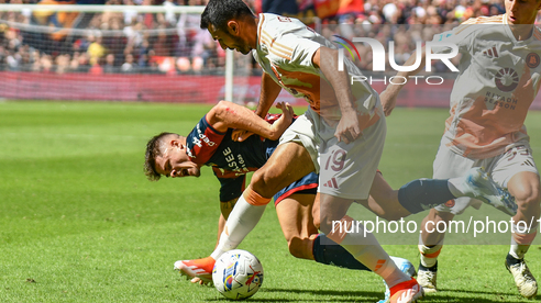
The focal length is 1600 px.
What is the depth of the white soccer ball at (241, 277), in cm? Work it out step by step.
Edges: (212, 274), (263, 274)
Real span ≈ 28.3 cm
Apparent span = 263 - 212 = 51 px
Distance from the camera = focal length * real span / apparent span = 1600 * 28.3 / 51 = 887.8 cm
